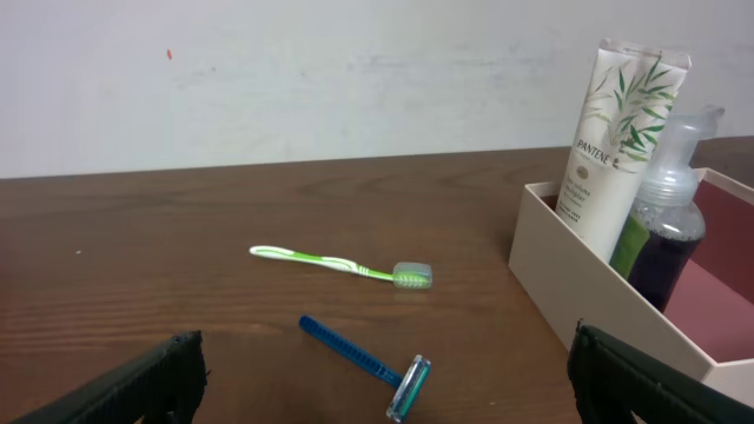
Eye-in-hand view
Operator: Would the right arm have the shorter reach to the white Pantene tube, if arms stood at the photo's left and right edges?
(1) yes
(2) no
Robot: 1
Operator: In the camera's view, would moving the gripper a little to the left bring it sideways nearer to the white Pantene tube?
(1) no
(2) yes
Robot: 1
